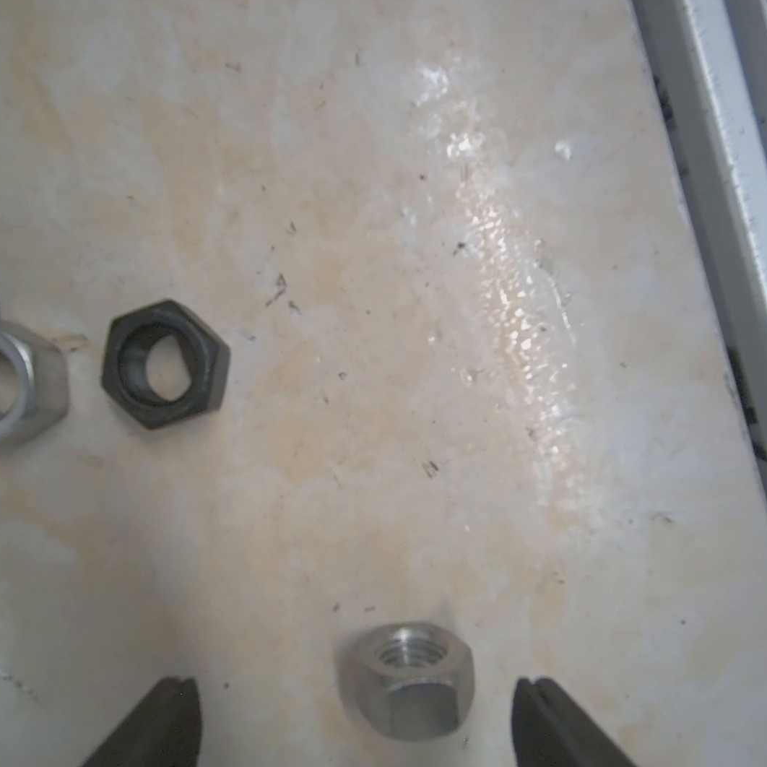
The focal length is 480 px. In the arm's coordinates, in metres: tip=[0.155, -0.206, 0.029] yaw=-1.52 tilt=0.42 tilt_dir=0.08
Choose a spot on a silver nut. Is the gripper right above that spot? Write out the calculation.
Silver nut: at (408, 683)
Spot straight below the gripper: (343, 639)
Offset right in the image ~ 0.013 m
Offset up in the image ~ 0.001 m
Image right, in the arm's axes = (cos(yaw), sin(yaw)) = (cos(-1.52), sin(-1.52)) = (0.051, -0.999)
Image up, in the arm's axes = (-sin(yaw), cos(yaw)) = (0.999, 0.051)
Move = offset right * image right + offset up * image up = 0.013 * (0.051, -0.999) + 0.001 * (0.999, 0.051) = (0.002, -0.013) m
Goal = tip + move = (0.155, -0.206) + (0.002, -0.013) = (0.157, -0.219) m
Length of the move = sqrt(0.002**2 + (-0.013)**2) = 0.013 m
Lined up (within 0.02 m)? 0.013 < 0.02, so yes
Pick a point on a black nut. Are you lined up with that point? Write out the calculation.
Black nut: at (164, 364)
Spot straight below the gripper: (343, 639)
Offset right in the image ~ -0.041 m
Offset up in the image ~ 0.061 m
Image right, in the arm's axes = (cos(yaw), sin(yaw)) = (cos(-1.52), sin(-1.52)) = (0.051, -0.999)
Image up, in the arm's axes = (-sin(yaw), cos(yaw)) = (0.999, 0.051)
Move = offset right * image right + offset up * image up = -0.041 * (0.051, -0.999) + 0.061 * (0.999, 0.051) = (0.059, 0.044) m
Goal = tip + move = (0.155, -0.206) + (0.059, 0.044) = (0.214, -0.162) m
Length of the move = sqrt(0.059**2 + 0.044**2) = 0.074 m
Lined up (within 0.02 m)? 0.074 >= 0.02, so no
